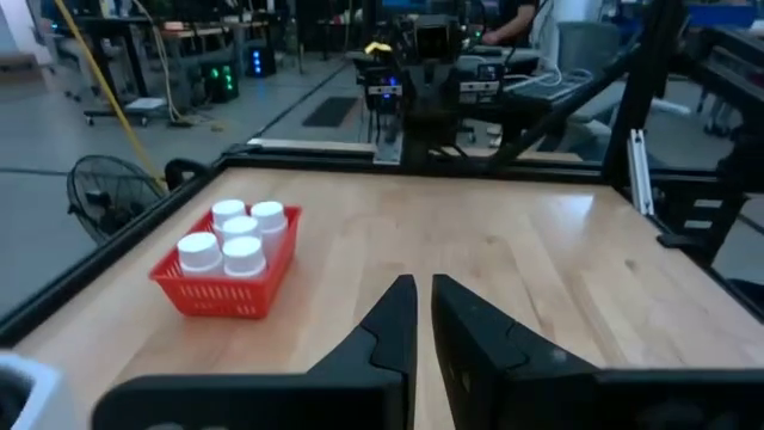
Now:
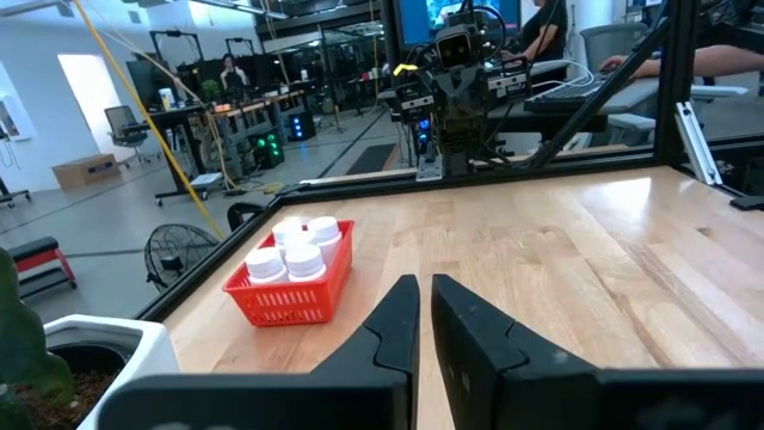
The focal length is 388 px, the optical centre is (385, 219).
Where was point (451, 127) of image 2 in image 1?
[416, 118]
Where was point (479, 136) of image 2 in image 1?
[443, 129]
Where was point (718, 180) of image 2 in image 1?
[650, 211]
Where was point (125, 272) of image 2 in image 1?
[42, 199]
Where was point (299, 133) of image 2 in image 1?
[257, 68]
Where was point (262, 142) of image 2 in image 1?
[215, 73]
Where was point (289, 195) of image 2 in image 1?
[236, 156]
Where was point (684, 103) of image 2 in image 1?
[638, 130]
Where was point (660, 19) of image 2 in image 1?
[634, 45]
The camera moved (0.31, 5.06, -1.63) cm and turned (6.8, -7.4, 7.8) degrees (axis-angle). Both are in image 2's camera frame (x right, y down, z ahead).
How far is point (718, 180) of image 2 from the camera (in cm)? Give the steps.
Match in image 1: (650, 211)
Lens distortion: small
Without the rotation = (650, 211) rotated by (-6.8, 7.4, -7.8) degrees = (730, 215)
Disparity in y = 215 - 180 = 35 px
Pixels from centre = 215 - 219 = -4 px
Depth = (focal length × move down - pixels from centre × move ahead) / disparity = (388 × 5.06 - (-4) × (-1.63)) / 35 = (1963.28 - 6.52) / 35 = 1956.76 / 35 = 55.9 cm
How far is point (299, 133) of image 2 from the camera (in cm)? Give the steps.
Match in image 1: (257, 68)
Lens distortion: small
Without the rotation = (257, 68) rotated by (-6.8, 7.4, -7.8) degrees = (299, 137)
Disparity in y = 137 - 133 = 4 px, too small to triangulate
Depth by eye ≈ 467.0 cm
